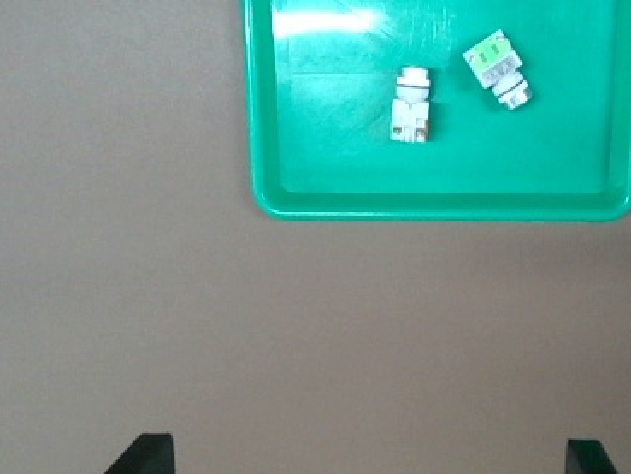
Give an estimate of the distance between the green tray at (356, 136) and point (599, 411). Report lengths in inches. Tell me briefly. Around 14.0 in, point to point.
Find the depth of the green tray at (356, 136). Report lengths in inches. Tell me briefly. Looks like 23.4 in.
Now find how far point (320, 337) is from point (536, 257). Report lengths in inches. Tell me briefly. Looks like 8.6 in.
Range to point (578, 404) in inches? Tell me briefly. The depth is 24.3 in.
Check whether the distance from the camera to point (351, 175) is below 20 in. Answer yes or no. no
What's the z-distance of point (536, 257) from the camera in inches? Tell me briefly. About 23.3 in from the camera.
